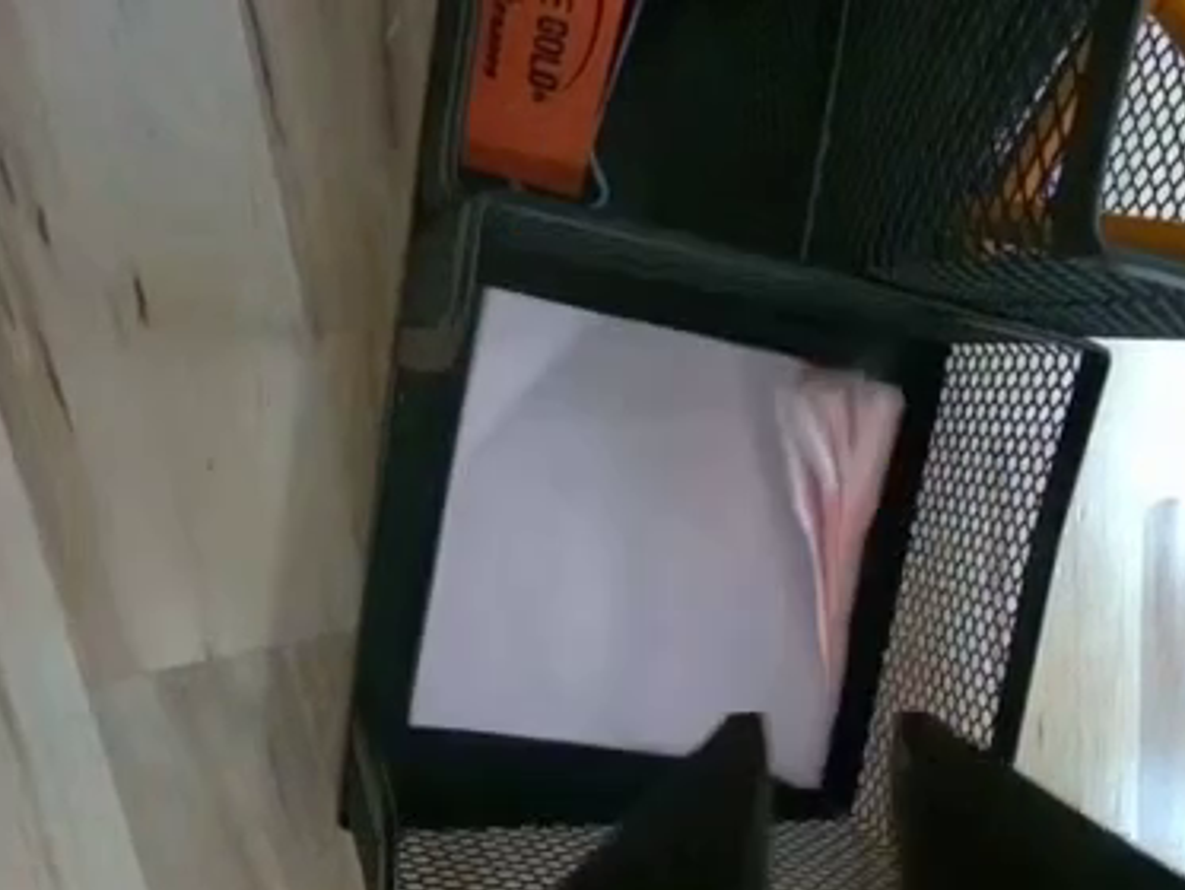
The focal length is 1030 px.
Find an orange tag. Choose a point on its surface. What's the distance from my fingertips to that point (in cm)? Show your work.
Where the fingertips would meet: pixel (844, 750), depth ≈ 10.9 cm
Orange tag: pixel (522, 116), depth ≈ 14.8 cm
Forward = object depth - fingertip depth = 14.8 - 10.9 = 3.9 cm
Right of the fingertips ≈ -4.3 cm
Down from the fingertips ≈ -8.5 cm
Straight-line distance = √(forward² + right² + down²) = √(3.9² + (-4.3)² + (-8.5)²) = 10.3 cm
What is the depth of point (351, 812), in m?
0.173
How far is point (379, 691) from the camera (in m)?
0.174
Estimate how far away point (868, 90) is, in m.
0.168
